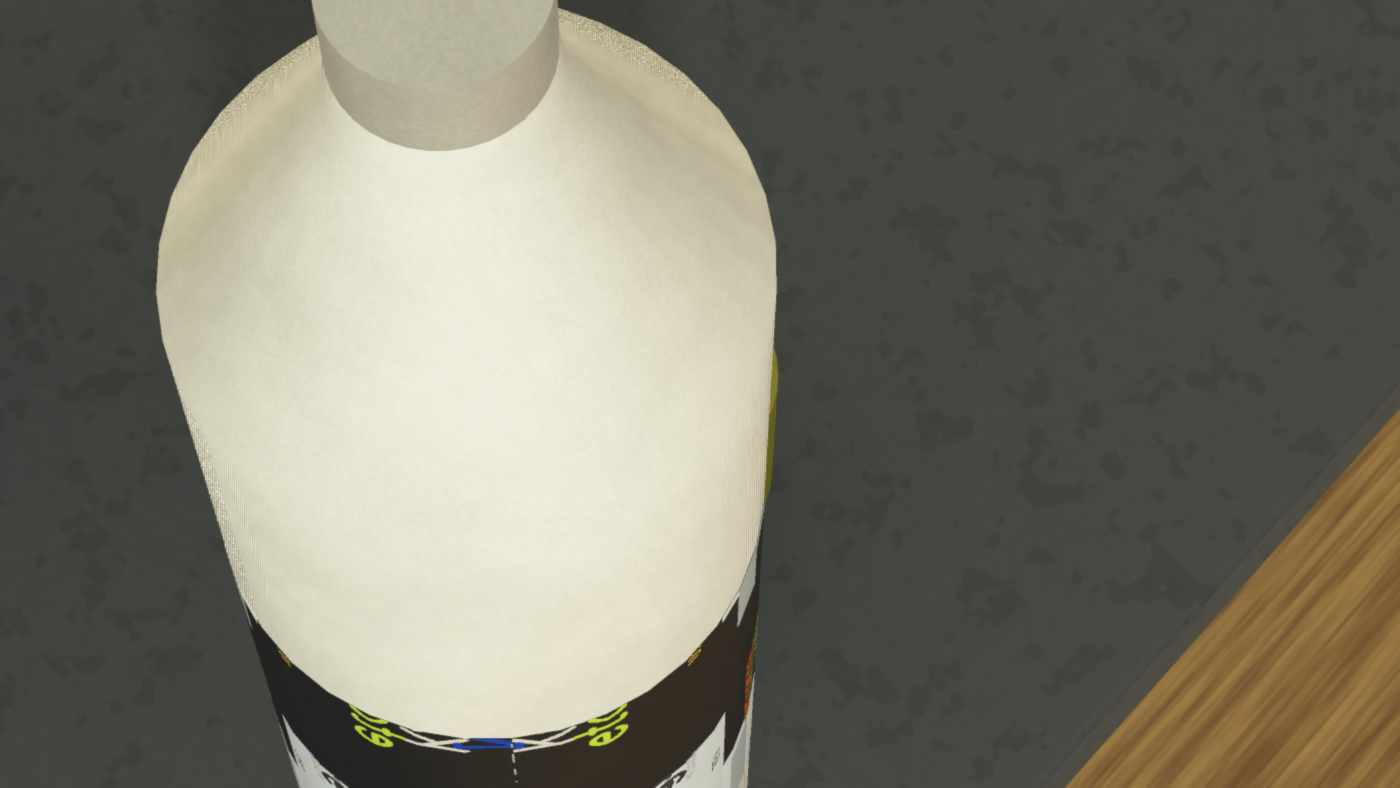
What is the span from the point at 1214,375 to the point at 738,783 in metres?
0.152

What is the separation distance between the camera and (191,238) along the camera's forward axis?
497 millimetres

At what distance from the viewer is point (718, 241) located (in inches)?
19.42

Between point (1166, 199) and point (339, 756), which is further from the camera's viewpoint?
point (1166, 199)

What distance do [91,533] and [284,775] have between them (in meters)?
0.067

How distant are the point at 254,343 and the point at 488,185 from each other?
0.158ft

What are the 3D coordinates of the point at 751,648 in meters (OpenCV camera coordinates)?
(0.009, 0.044, 0.620)

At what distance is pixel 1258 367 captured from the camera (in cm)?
75.9

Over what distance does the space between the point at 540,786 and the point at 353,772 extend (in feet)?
0.114

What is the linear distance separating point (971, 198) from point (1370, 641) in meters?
0.860

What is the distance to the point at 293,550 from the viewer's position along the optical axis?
50.9 centimetres

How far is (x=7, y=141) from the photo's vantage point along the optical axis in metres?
0.780

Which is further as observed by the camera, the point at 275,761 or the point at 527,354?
the point at 275,761

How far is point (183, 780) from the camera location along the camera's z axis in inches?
28.36

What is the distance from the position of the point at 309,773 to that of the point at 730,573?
4.33 inches

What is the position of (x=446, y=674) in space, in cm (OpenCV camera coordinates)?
(-3.8, 4.2, 53.5)

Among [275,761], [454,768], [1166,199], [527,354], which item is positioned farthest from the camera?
[1166,199]

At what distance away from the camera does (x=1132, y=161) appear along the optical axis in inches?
30.69

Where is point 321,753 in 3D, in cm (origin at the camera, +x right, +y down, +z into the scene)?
(-6.4, 6.1, 60.4)

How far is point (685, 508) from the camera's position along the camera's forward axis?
509 millimetres

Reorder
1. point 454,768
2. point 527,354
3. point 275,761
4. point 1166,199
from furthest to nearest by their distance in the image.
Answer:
point 1166,199, point 275,761, point 454,768, point 527,354

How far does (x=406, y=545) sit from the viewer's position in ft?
1.609
